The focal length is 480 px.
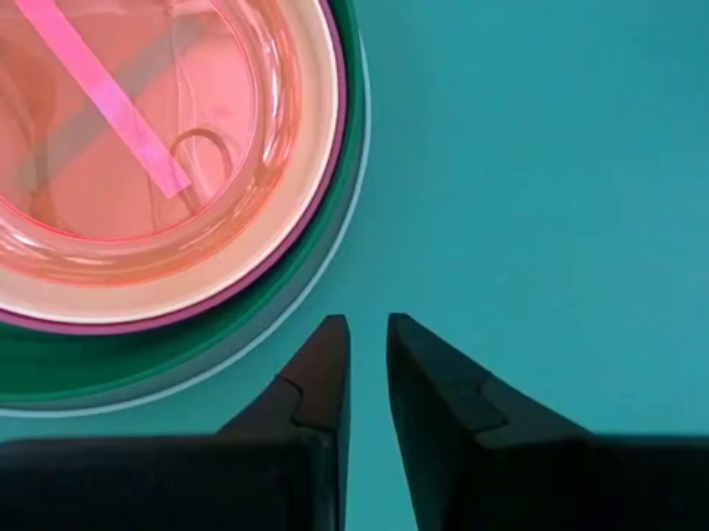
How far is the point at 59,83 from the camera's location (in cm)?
19.0

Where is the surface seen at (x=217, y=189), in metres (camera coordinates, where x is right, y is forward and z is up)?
(-0.059, 0.203, 0.033)

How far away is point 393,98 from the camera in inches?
9.72

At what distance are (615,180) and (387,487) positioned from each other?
20.5cm

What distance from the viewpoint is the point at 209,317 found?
202 mm

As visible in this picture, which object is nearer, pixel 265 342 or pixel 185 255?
pixel 185 255

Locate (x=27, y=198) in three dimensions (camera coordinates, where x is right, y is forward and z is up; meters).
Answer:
(-0.133, 0.184, 0.027)

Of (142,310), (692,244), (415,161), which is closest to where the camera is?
(142,310)

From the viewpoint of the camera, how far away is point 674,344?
0.280 m

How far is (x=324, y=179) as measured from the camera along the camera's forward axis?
8.15 inches

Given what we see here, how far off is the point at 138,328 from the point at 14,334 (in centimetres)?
5.1

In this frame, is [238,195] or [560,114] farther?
[560,114]

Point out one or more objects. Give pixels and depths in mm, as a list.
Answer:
- translucent pink plate [98, 133]: 194 mm

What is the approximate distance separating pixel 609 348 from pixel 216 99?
0.782ft

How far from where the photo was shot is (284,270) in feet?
0.676

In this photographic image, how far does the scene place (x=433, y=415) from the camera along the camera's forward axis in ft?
0.247

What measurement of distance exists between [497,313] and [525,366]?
31 millimetres

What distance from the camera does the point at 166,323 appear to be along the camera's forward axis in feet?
0.620
